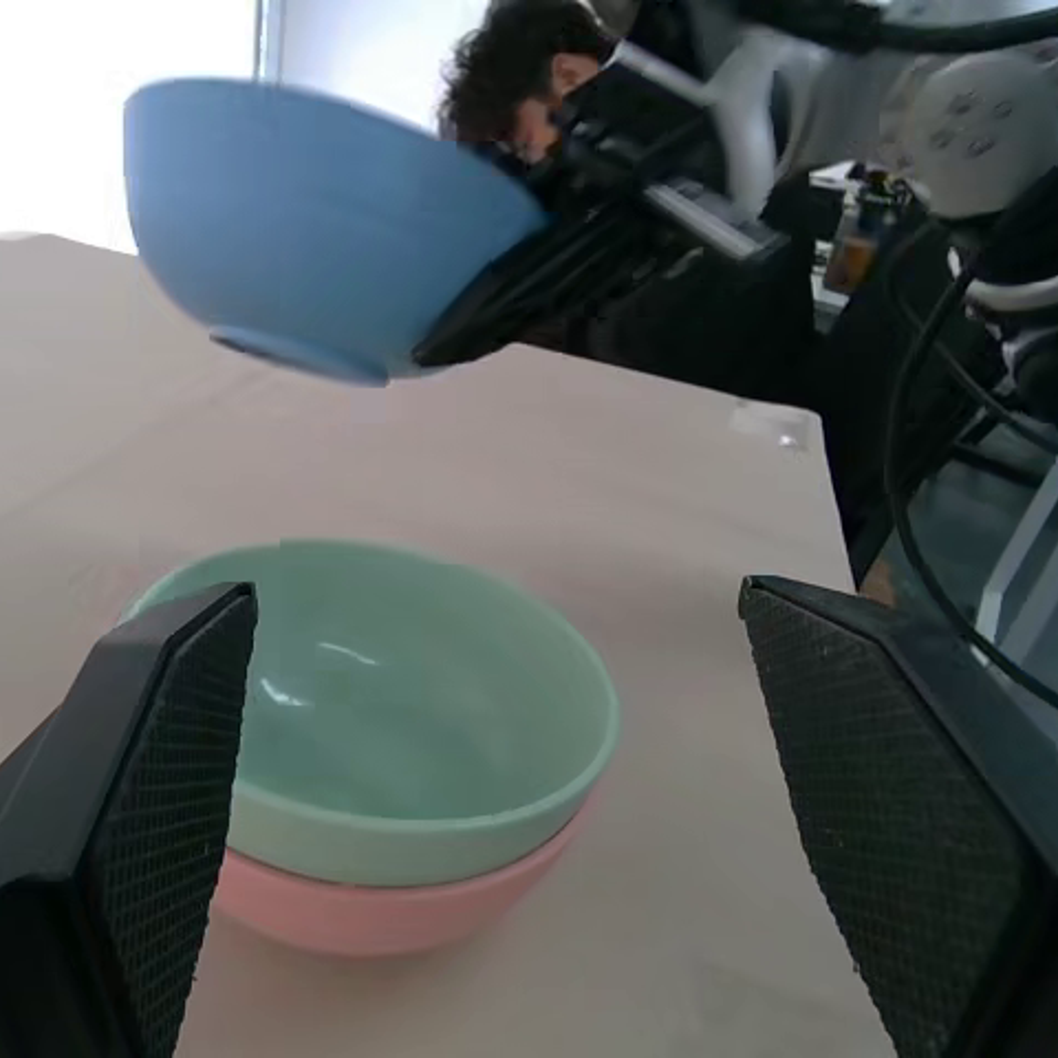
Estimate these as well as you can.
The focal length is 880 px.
* **the blue bowl located at (311, 225) grip opening:** 3.8 inches
* **camera-to-pink bowl located at (300, 913) distance:** 7.9 inches
